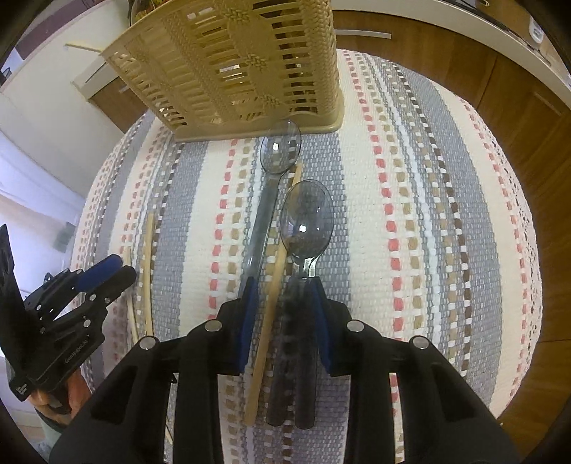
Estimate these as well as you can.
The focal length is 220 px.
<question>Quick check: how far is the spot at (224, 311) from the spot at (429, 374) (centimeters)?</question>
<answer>8.5 cm</answer>
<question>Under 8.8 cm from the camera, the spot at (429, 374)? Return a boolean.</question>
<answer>True</answer>
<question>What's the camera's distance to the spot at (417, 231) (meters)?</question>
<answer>0.131 m</answer>
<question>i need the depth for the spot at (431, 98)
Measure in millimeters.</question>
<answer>161 mm</answer>
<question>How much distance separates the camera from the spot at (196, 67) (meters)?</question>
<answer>0.117 m</answer>
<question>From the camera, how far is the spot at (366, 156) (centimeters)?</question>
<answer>15.8 cm</answer>
